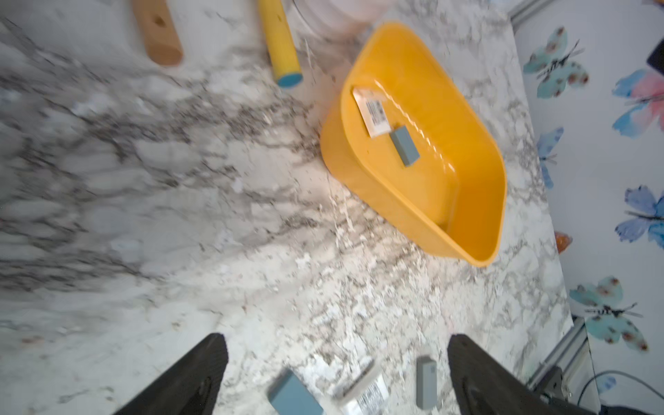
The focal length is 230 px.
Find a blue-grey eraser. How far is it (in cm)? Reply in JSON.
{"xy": [402, 140], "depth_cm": 29.4}
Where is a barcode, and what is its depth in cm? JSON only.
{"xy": [374, 105], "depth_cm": 27.9}
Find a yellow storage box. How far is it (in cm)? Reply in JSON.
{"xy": [441, 197], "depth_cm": 33.6}
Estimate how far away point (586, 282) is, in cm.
55.9
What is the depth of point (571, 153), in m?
0.563
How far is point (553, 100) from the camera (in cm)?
58.2
